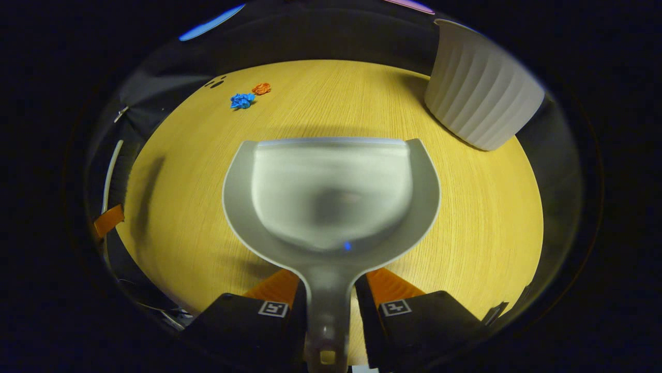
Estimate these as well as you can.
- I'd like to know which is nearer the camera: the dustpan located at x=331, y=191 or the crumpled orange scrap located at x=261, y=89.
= dustpan
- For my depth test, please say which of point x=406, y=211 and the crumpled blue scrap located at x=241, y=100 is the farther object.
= crumpled blue scrap located at x=241, y=100
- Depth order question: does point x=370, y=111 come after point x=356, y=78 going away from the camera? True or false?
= false
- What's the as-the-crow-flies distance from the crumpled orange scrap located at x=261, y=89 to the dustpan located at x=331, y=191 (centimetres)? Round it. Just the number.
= 29
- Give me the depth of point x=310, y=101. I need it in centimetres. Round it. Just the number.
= 24
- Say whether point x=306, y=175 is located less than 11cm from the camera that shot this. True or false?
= false
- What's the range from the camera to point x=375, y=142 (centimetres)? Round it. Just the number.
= 16
